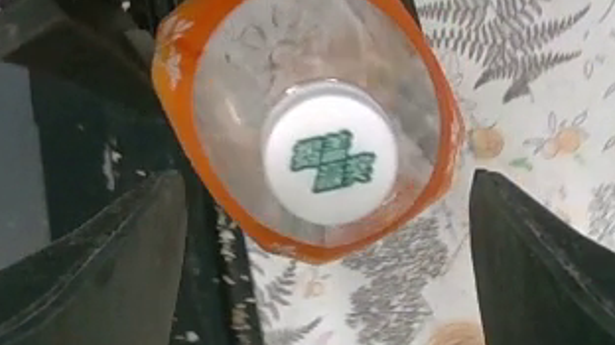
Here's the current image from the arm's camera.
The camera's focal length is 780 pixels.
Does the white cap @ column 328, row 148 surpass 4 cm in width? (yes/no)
No.
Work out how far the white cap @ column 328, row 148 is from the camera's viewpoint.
16.7 cm.
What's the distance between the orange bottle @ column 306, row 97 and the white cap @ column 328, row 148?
1.2 cm.
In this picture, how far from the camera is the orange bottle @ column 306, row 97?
16.7 cm.
